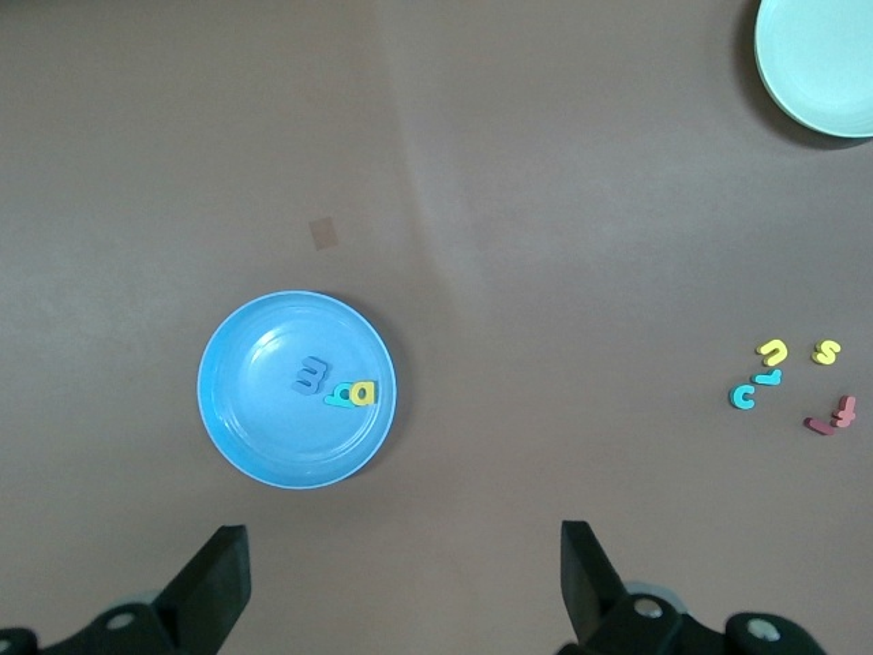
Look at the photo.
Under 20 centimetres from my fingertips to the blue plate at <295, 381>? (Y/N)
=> N
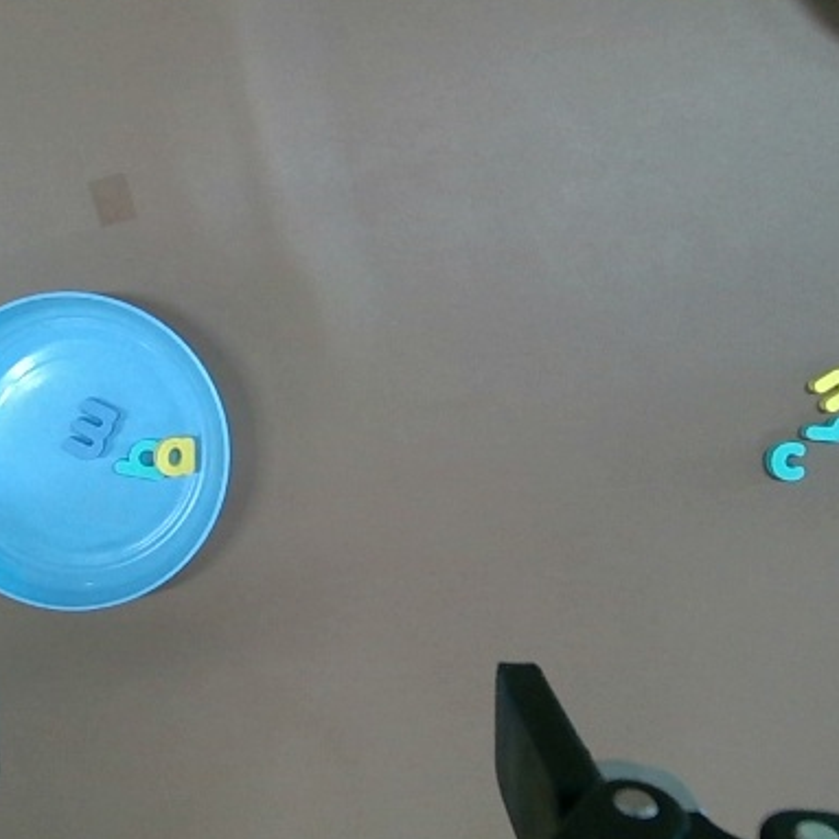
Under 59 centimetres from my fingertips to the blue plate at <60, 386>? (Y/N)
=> Y
